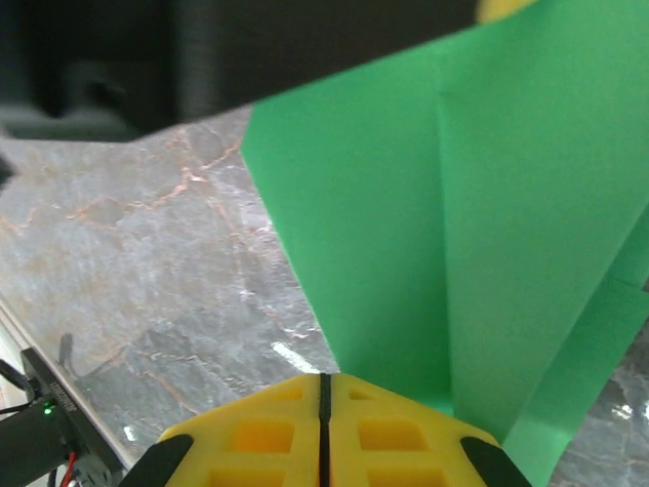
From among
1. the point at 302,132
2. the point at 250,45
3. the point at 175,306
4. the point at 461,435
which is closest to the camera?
the point at 250,45

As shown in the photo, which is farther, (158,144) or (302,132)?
(158,144)

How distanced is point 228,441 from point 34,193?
313 millimetres

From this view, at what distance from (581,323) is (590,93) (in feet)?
0.144

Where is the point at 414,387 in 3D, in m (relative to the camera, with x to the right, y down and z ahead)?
(0.019, 0.031, 0.086)

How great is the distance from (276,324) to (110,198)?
0.128 m

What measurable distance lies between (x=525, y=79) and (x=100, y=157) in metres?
0.206

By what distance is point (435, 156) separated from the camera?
0.258 feet

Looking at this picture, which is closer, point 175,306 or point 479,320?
point 479,320

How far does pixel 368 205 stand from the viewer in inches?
3.23

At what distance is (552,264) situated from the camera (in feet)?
0.232

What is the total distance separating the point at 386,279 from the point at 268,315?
0.260 ft

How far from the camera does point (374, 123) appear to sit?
0.080m

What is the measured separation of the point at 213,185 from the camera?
152 mm

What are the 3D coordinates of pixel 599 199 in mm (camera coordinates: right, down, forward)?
(48, -8, 68)

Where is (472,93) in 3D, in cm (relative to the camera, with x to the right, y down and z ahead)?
(2.8, -2.9, 7.6)

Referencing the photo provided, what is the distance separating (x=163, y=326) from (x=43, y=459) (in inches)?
10.24

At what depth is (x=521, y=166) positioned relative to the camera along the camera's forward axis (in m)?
0.071

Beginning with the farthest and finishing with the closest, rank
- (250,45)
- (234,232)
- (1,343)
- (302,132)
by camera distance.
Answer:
(1,343) > (234,232) > (302,132) > (250,45)

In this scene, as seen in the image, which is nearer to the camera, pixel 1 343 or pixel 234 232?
pixel 234 232

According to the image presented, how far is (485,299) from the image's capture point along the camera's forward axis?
7.5cm

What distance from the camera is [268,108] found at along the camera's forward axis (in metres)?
0.092

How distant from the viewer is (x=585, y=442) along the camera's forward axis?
89 mm
